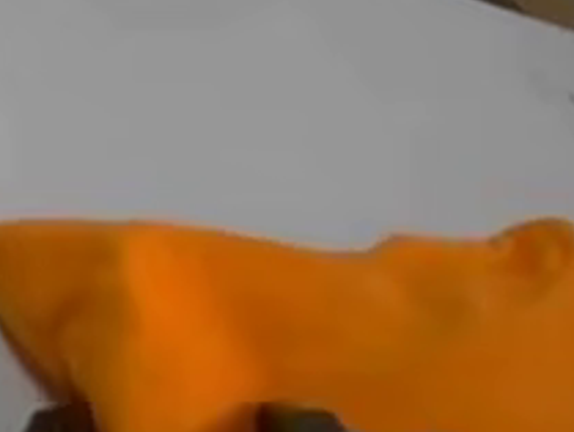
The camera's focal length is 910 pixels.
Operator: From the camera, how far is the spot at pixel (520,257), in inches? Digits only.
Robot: 14.6
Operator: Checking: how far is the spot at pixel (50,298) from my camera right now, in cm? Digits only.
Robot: 25.2
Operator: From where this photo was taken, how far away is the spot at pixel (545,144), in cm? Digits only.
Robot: 58.4
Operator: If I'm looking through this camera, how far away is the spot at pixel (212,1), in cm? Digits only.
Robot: 49.6
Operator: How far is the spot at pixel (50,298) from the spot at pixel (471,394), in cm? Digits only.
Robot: 13.6
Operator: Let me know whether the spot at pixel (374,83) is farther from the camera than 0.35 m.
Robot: yep
